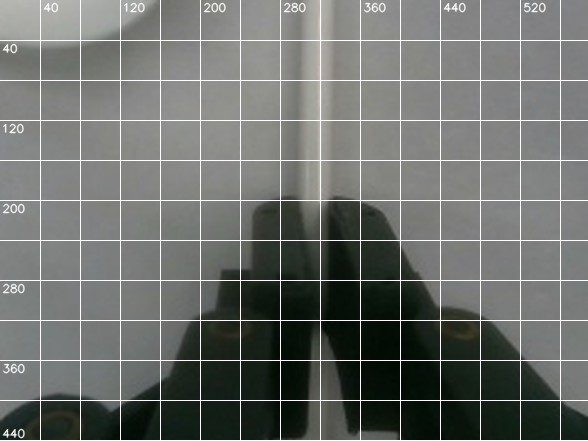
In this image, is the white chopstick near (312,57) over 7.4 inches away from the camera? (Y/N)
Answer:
N
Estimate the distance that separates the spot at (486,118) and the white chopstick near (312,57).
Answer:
Around 1.5 inches
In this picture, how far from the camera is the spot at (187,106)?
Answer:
Around 4.2 inches
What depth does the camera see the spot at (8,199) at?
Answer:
Around 4.3 inches
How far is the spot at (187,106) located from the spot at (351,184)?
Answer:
Around 1.5 inches
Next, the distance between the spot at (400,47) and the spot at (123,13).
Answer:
Around 2.2 inches
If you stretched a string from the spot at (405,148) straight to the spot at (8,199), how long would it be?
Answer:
Around 3.3 inches
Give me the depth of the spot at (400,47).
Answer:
Around 4.3 inches
